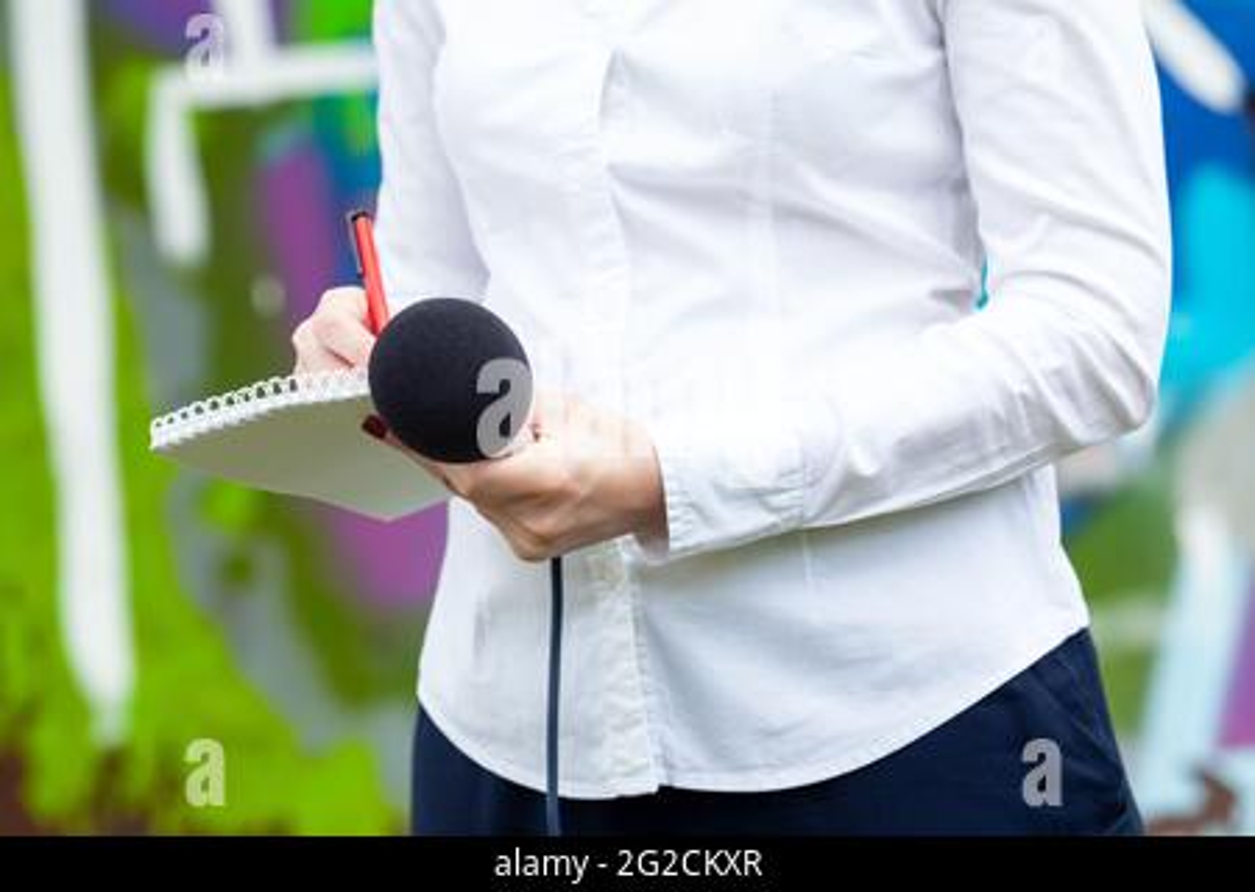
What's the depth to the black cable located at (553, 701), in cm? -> 186.5 centimetres
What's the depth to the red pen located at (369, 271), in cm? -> 186.5 centimetres
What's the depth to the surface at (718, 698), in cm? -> 185.7 centimetres
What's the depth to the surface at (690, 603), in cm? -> 186.0 centimetres
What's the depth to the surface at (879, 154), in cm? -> 183.1 centimetres
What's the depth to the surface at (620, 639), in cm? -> 186.6 centimetres
